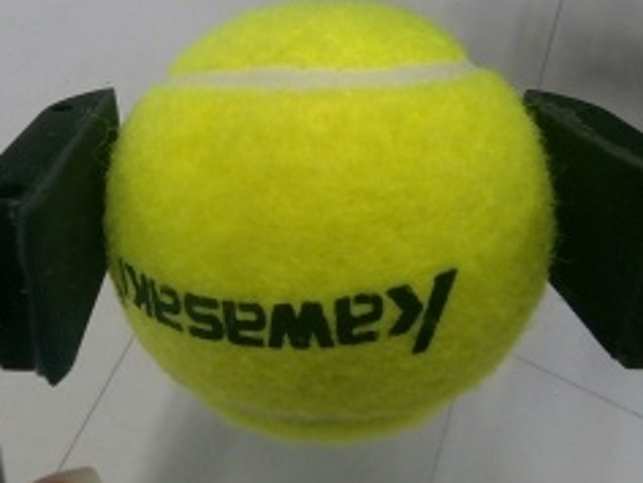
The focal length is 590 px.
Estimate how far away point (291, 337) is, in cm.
7.5
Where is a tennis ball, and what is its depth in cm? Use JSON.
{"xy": [329, 221], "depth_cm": 7.0}
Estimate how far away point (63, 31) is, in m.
0.214
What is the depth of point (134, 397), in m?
0.160
